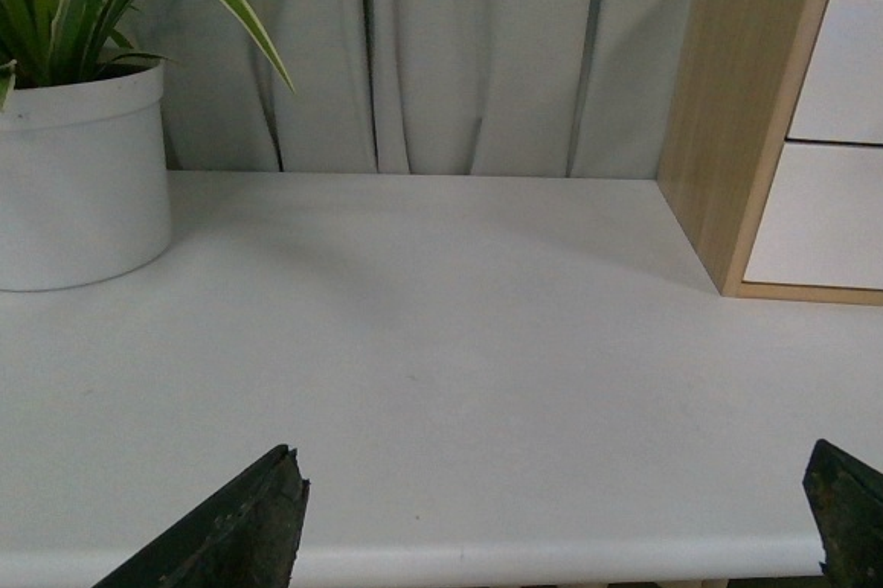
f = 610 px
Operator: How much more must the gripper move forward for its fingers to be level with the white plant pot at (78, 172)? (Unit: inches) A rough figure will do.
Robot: 12 in
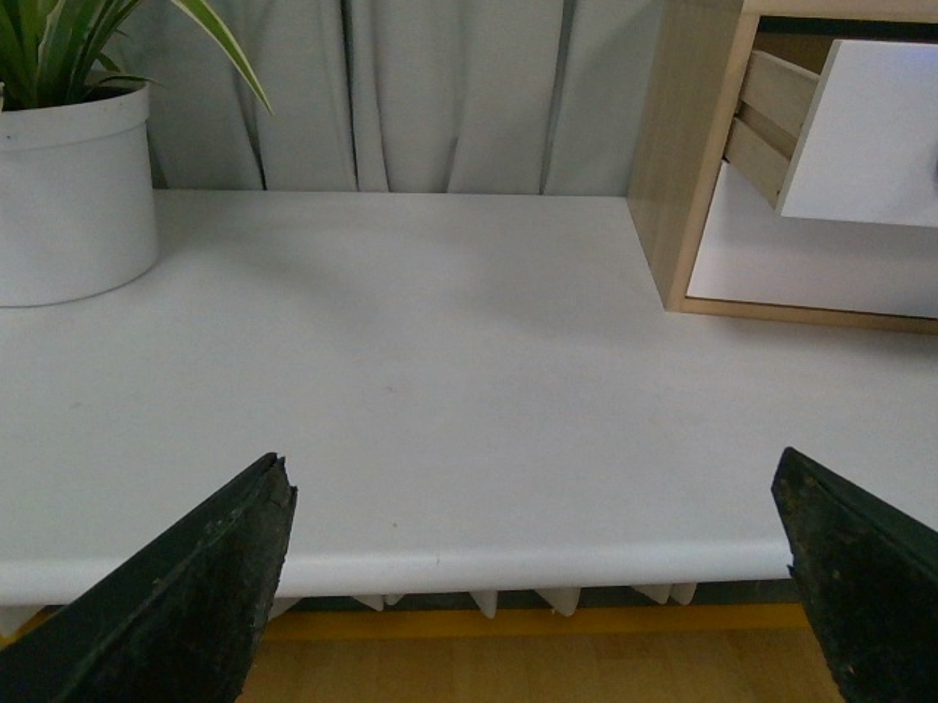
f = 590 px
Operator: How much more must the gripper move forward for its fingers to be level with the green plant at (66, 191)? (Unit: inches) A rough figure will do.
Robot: 12 in
